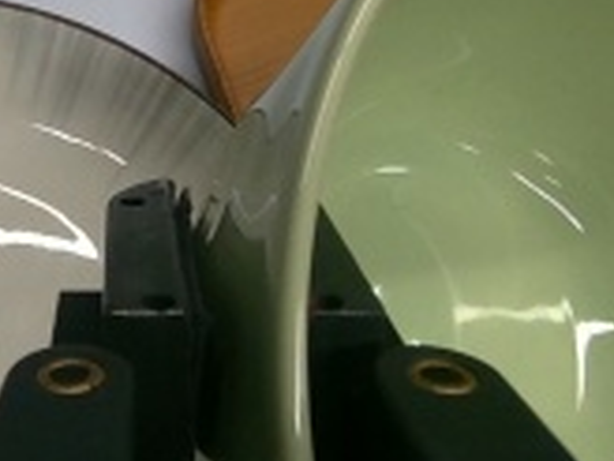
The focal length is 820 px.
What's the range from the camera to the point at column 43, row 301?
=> 18.3 centimetres
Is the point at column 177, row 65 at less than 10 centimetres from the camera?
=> No
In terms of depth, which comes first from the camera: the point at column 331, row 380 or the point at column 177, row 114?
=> The point at column 331, row 380
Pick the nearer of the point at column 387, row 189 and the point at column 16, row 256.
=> The point at column 387, row 189
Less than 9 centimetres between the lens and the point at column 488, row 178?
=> No
